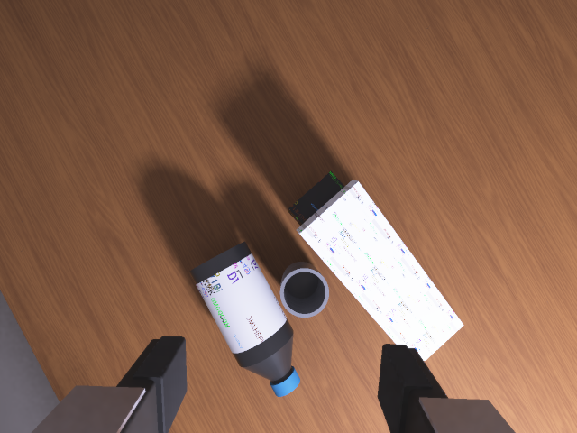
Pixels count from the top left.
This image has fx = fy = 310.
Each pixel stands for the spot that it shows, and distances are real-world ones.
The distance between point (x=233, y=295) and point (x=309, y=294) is 10.1cm.
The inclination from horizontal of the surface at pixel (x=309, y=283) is 0 deg.
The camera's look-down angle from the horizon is 88 deg.
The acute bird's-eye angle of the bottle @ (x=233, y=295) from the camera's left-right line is 61 deg.
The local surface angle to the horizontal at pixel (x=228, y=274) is 15 deg.
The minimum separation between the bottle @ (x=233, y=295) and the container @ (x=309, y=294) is 0.7cm.
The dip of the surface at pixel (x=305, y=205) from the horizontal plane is 0 deg.
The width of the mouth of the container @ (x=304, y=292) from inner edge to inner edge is 4.0cm.
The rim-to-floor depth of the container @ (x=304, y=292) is 6.0cm.
